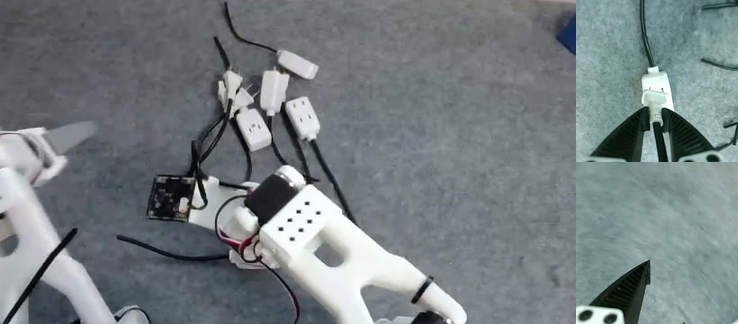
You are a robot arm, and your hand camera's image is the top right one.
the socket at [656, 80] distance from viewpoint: 0.16 metres
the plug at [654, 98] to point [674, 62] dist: 0.06 metres
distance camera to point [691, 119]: 0.19 metres
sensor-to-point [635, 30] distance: 0.16 metres
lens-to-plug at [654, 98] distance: 0.13 metres
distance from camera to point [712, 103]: 0.19 metres
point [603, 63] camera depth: 0.17 metres
